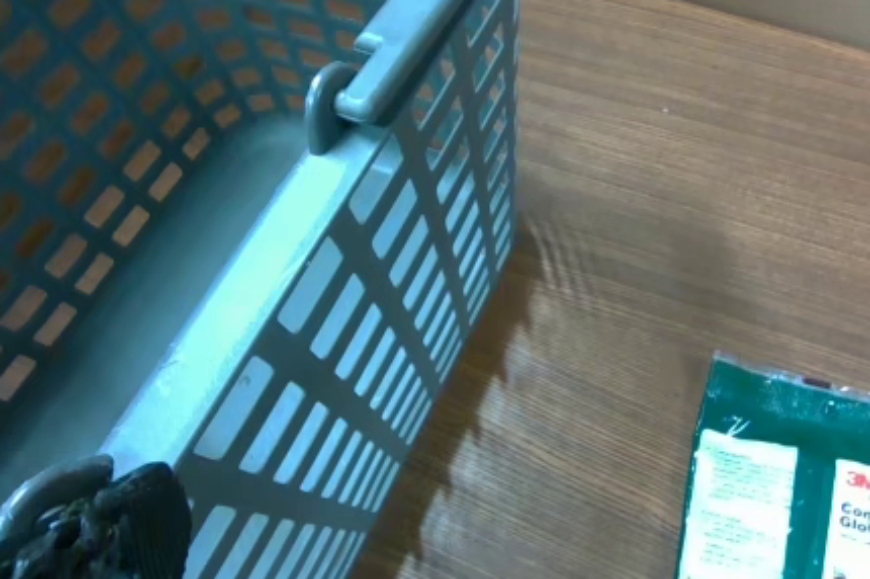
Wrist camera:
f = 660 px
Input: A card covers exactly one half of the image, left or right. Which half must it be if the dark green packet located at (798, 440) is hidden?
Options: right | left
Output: right
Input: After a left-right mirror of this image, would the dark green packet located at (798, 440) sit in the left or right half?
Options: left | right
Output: left
